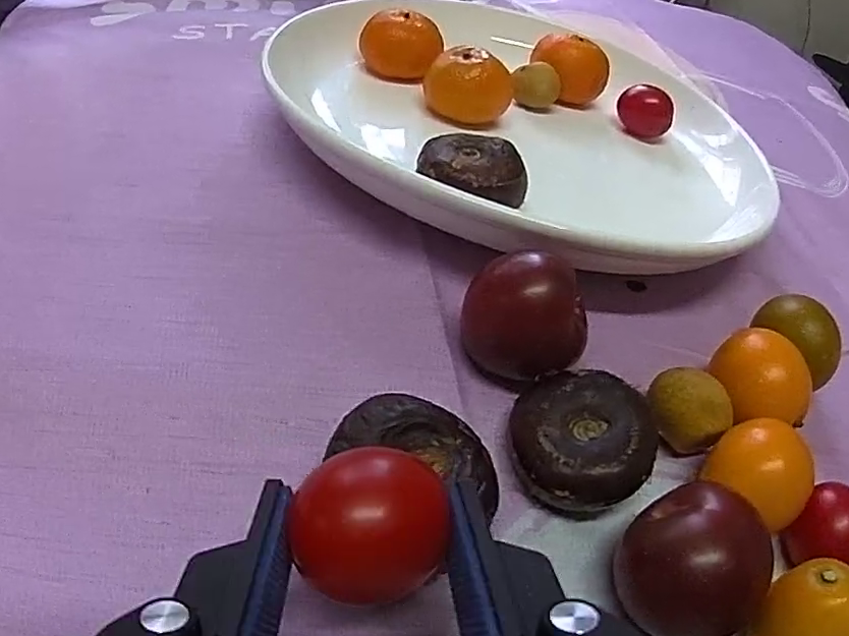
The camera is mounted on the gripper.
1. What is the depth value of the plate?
Roughly 27.1 centimetres.
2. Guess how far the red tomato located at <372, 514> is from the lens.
Roughly 10.4 centimetres.
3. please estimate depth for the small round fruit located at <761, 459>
Roughly 14.6 centimetres.
